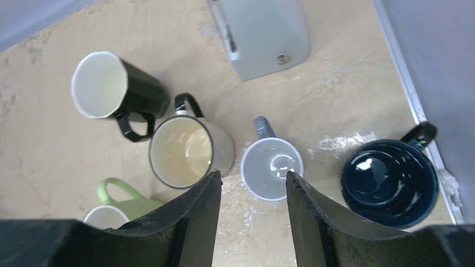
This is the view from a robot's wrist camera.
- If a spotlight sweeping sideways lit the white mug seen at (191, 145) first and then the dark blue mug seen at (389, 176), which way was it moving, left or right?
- Right.
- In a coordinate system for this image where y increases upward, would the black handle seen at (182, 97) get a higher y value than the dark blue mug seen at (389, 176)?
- Yes.
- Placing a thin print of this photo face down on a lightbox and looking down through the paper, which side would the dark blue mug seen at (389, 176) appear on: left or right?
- Left.
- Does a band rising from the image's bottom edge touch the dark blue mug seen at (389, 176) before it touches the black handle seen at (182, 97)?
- Yes.
